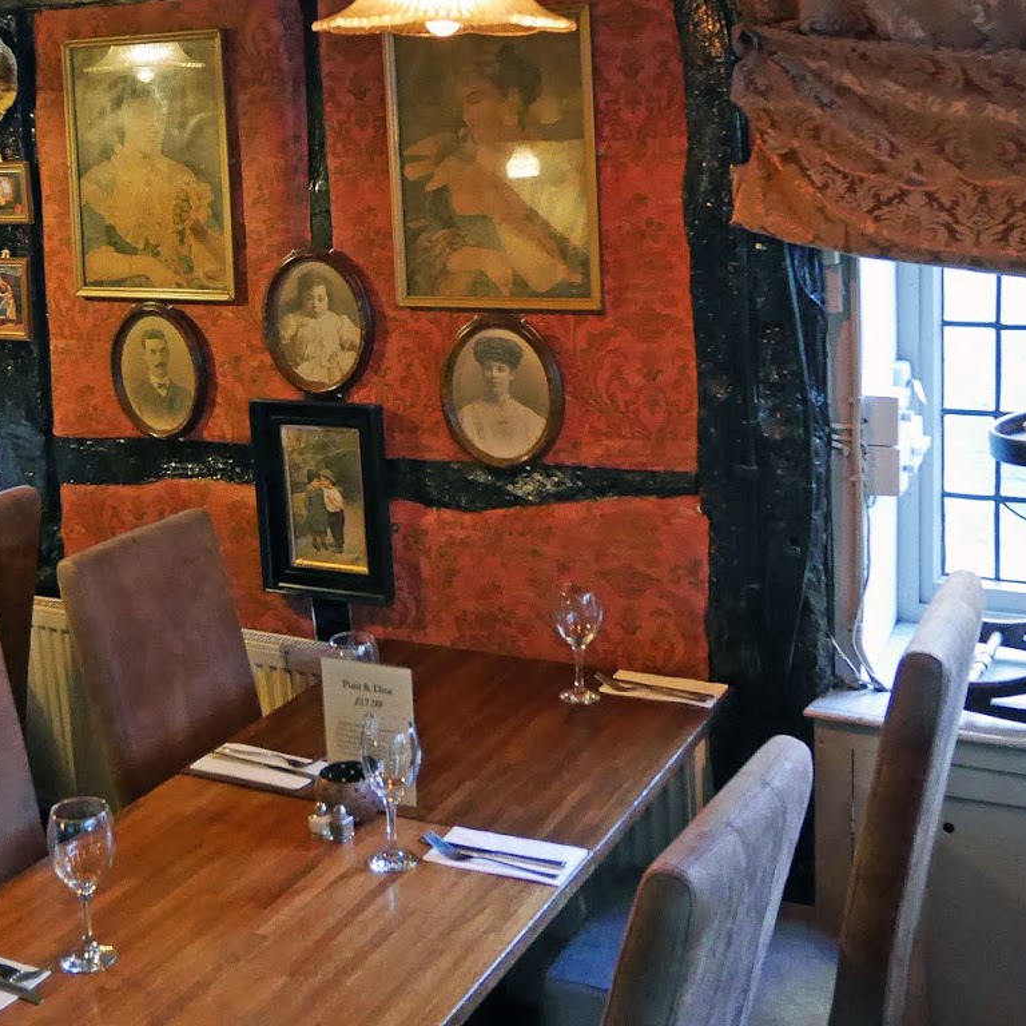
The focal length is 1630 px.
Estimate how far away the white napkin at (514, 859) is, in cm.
247.7
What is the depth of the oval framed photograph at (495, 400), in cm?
340.2
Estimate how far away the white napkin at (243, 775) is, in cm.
282.2
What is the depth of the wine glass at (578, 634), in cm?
311.1
